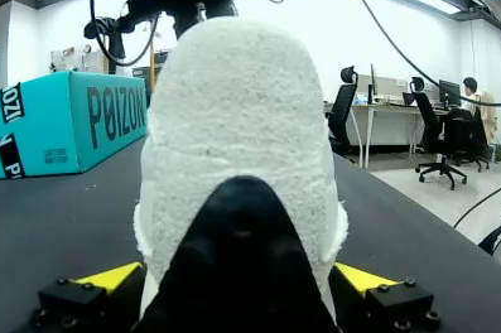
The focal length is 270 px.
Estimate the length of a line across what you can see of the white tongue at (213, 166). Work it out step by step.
True span: about 5.6 cm
Opposite edges: (142, 166), (332, 167)
Span in the image = sqrt((332 - 142)^2 + (167 - 166)^2) = 190 px
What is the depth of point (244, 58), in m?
0.066
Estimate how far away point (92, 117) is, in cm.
39.3
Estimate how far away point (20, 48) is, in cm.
245.5
